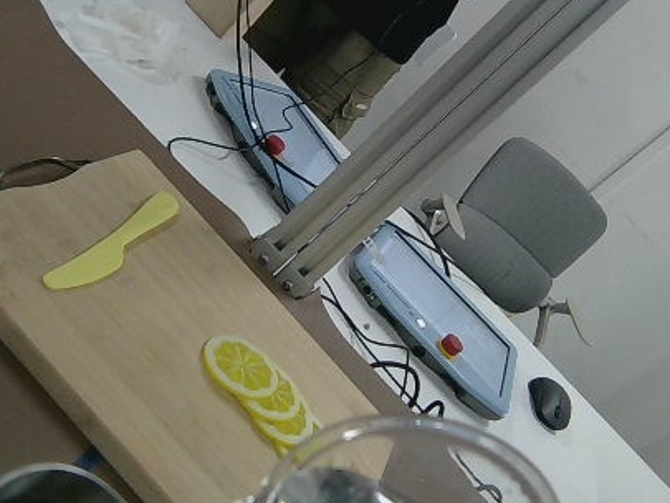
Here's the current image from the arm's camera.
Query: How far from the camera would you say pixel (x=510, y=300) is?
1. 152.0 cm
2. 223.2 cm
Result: 2.
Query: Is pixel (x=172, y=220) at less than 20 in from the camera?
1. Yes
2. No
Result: 2.
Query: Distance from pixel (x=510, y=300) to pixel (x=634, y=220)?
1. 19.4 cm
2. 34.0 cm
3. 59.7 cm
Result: 3.
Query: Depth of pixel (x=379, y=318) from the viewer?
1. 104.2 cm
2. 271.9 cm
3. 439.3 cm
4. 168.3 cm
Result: 1.
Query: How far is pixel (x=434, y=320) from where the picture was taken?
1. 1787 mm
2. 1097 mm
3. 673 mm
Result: 2.
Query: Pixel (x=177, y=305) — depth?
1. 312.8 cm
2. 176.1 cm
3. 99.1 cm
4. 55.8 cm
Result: 4.
